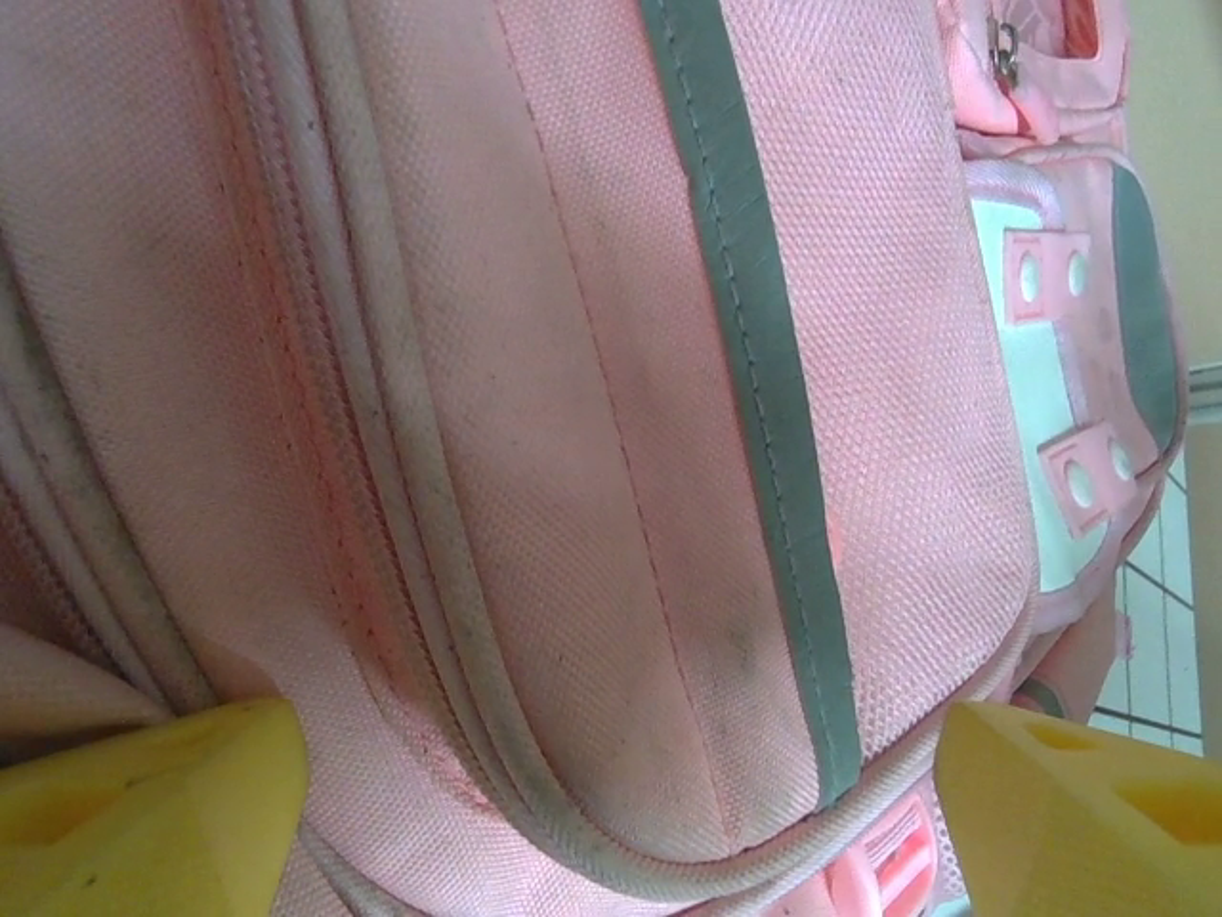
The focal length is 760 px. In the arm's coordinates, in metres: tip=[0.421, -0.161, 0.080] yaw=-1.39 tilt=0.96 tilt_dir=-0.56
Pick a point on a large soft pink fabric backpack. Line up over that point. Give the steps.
Large soft pink fabric backpack: at (625, 402)
Going straight down, the gripper lands at: (599, 734)
Offset right in the picture: about 0.000 m
Offset up in the picture: about 0.043 m
Picture right, in the arm's axes = (cos(yaw), sin(yaw)) = (cos(-1.39), sin(-1.39)) = (0.180, -0.984)
Picture up, in the arm's axes = (-sin(yaw), cos(yaw)) = (0.984, 0.180)
Move = offset right * picture right + offset up * picture up = 0.000 * (0.180, -0.984) + 0.043 * (0.984, 0.180) = (0.042, 0.008) m
Target = tip + move = (0.421, -0.161) + (0.042, 0.008) = (0.463, -0.153) m
Distance to move = sqrt(0.042^2 + 0.008^2) = 0.043 m
Lined up already (within 0.02 m)? 0.043 >= 0.02, so no
